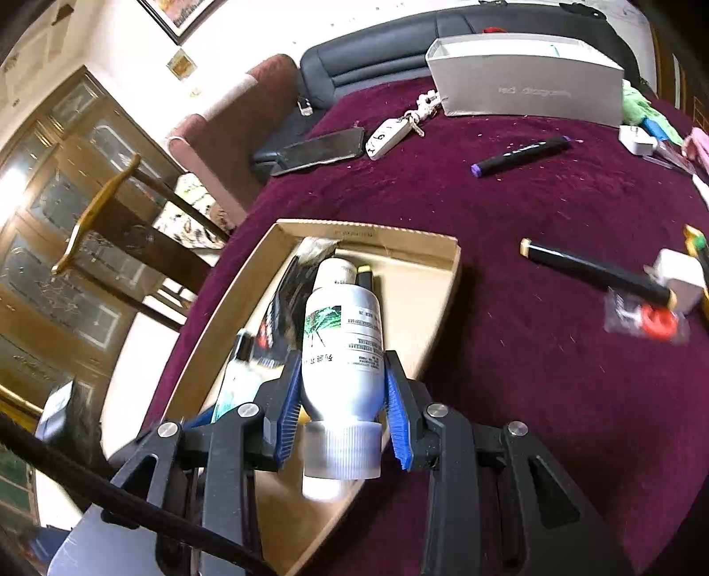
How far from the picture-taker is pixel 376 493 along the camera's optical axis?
15.1 cm

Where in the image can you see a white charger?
[678,270]

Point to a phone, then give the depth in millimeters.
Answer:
(319, 148), 398 millimeters

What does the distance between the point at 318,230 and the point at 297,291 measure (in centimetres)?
7.8

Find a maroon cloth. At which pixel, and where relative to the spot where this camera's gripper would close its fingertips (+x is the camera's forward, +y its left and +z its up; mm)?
(531, 199), offset (74, -180, 125)

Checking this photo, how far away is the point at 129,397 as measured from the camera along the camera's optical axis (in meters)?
1.712

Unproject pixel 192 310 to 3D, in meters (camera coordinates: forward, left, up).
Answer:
(0.345, 0.210, -0.026)

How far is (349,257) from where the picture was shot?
26.5cm

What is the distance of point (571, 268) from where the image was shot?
0.494ft

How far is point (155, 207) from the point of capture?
2.367m

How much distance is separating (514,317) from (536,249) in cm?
5.7

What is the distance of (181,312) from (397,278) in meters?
1.695

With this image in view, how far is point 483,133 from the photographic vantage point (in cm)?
27.3

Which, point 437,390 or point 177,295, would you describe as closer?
point 437,390

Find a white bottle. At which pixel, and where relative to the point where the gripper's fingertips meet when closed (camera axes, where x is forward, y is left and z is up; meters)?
(343, 341), offset (-0.025, 0.000, 0.018)

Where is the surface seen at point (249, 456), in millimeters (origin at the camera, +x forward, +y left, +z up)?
(68, 27, -49)

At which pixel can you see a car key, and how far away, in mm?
(390,134), 325 mm

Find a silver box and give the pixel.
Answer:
[527,89]

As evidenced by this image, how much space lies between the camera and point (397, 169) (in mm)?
308

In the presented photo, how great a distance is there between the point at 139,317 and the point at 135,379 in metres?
0.762

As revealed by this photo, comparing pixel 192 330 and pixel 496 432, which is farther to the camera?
pixel 192 330

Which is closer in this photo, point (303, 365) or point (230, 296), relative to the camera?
point (303, 365)

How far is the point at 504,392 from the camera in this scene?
0.490 feet
